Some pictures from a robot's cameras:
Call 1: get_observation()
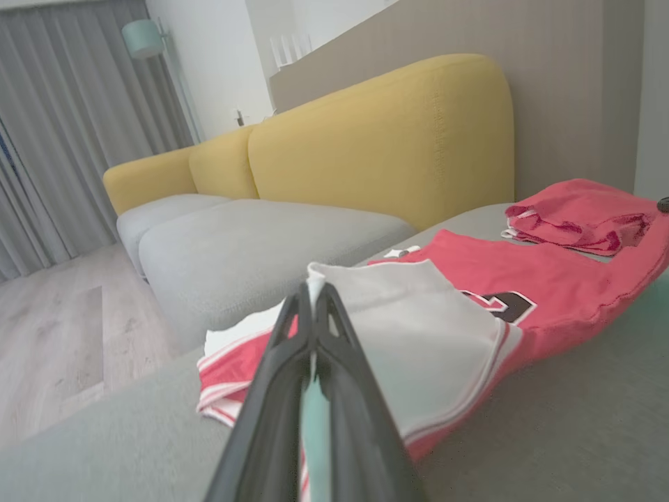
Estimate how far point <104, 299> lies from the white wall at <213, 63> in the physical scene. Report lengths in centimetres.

roughly 170.7 centimetres

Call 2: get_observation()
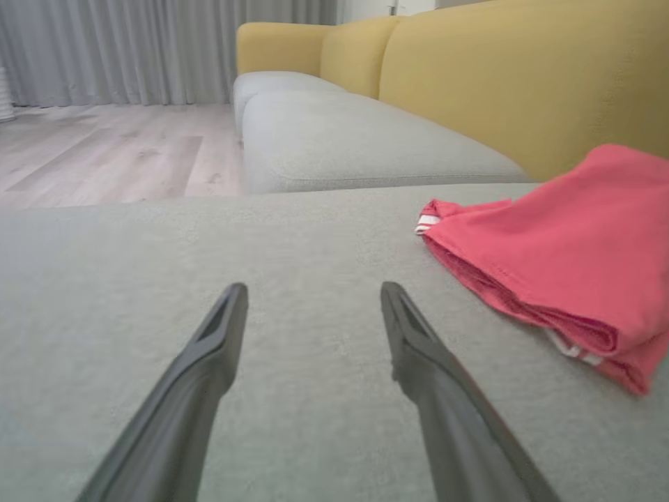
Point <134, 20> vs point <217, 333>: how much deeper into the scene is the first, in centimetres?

roughly 274.9 centimetres

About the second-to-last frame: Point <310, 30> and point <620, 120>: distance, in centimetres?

roughly 155.6 centimetres

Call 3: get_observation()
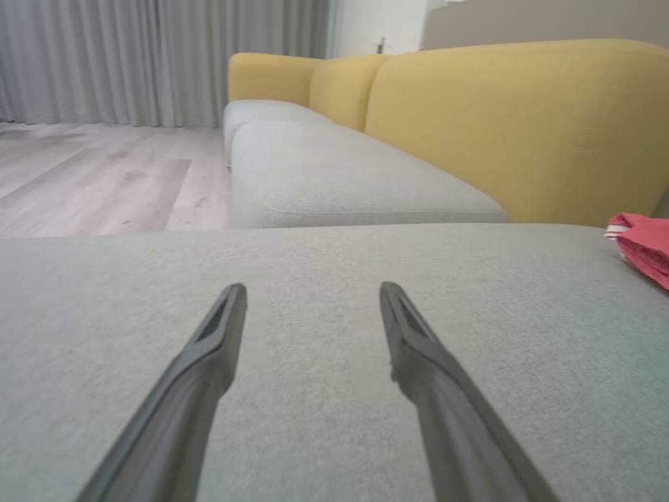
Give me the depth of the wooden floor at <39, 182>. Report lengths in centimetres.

roughly 153.4 centimetres

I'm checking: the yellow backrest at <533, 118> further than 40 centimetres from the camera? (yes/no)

yes

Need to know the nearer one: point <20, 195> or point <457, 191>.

point <457, 191>

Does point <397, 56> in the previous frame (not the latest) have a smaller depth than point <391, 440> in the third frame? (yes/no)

no

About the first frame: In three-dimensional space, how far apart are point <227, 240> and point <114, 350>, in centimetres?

roughly 75.2 centimetres

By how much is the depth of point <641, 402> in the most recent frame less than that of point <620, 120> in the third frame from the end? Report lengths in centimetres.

58.2 centimetres

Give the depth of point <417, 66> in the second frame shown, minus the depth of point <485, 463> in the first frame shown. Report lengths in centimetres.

103.6 centimetres

